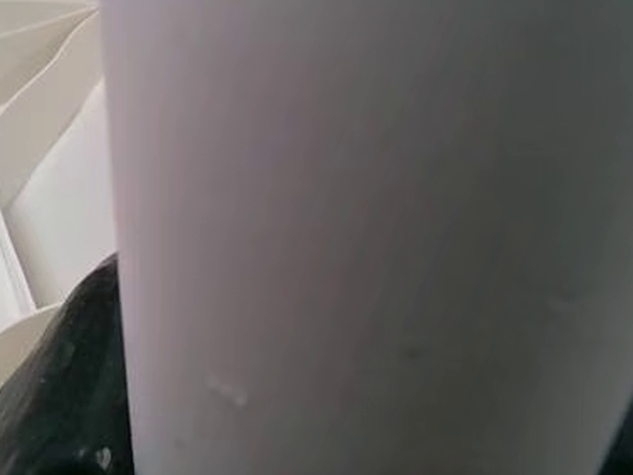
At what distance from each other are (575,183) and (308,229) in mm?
21

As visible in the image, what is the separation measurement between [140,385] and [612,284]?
0.041 m

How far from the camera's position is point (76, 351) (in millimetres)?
61

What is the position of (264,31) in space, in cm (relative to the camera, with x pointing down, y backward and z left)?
(-1.5, -4.9, 0.4)

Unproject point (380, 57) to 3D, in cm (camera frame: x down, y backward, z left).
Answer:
(-1.3, -4.9, -0.5)

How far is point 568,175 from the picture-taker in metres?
0.053

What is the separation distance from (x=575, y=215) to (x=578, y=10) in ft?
0.053

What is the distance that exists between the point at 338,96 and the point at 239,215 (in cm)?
1.3

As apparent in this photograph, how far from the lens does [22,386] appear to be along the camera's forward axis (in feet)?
0.196

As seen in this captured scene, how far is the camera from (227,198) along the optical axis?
56mm

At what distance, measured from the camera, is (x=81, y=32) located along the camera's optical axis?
1.250ft

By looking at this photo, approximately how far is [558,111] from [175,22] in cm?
2.9

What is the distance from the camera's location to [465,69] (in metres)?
0.049

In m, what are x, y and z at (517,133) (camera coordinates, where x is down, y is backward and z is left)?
(-0.008, -0.051, -0.015)

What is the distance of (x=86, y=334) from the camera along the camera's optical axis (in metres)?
0.062

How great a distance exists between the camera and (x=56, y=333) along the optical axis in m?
0.062

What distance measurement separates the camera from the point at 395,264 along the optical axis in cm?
5.7
